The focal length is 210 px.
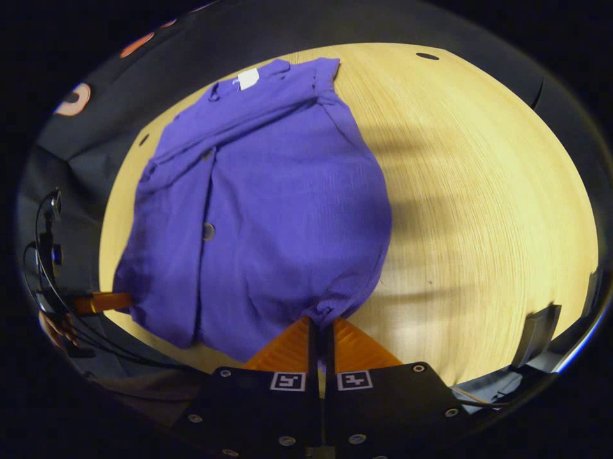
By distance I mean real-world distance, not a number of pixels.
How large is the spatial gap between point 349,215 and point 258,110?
0.199 meters

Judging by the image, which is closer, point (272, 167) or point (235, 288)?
point (235, 288)

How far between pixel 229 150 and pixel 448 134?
25.2 cm

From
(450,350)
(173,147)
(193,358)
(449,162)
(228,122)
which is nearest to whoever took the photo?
(450,350)

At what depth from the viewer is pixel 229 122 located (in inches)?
9.02

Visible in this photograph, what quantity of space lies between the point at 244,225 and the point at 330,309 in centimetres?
10.9

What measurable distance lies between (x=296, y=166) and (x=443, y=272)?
0.164 metres

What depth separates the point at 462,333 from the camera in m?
0.111

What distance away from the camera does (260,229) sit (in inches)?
6.79

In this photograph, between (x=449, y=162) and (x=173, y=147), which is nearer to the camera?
(x=449, y=162)

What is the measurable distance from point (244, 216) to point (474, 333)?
0.240 metres

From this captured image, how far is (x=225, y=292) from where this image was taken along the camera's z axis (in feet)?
0.549

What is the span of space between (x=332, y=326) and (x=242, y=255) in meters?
0.099

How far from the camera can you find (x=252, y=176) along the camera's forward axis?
0.631ft

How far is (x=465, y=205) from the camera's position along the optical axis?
0.463ft

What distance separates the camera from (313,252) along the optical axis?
15.3cm

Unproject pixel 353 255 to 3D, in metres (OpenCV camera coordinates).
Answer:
(0.034, 0.022, 0.145)

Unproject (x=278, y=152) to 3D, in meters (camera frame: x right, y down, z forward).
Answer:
(-0.029, -0.087, 0.190)

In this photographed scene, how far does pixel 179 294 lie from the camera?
18.0 cm

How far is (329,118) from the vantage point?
0.188 m

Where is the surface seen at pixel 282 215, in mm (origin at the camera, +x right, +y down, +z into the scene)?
(-20, -13, 171)

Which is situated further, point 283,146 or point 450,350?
point 283,146

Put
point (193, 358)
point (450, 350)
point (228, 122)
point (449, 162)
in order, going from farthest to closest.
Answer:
point (228, 122) > point (193, 358) > point (449, 162) > point (450, 350)
